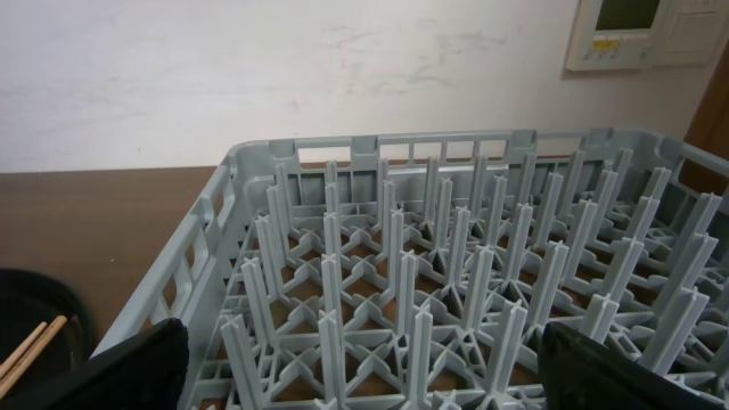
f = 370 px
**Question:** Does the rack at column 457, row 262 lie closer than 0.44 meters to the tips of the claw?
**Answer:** Yes.

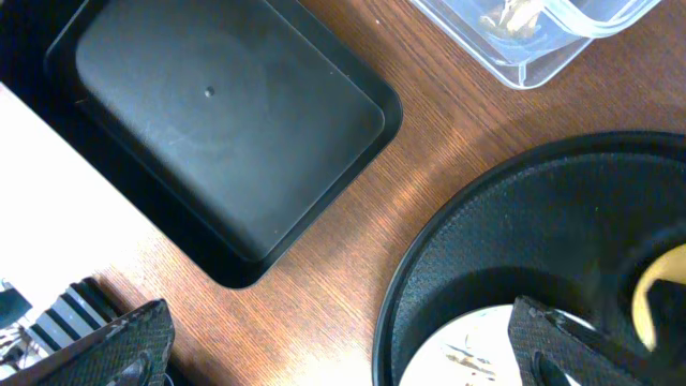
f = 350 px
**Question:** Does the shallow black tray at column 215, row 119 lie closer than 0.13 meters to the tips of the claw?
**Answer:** No.

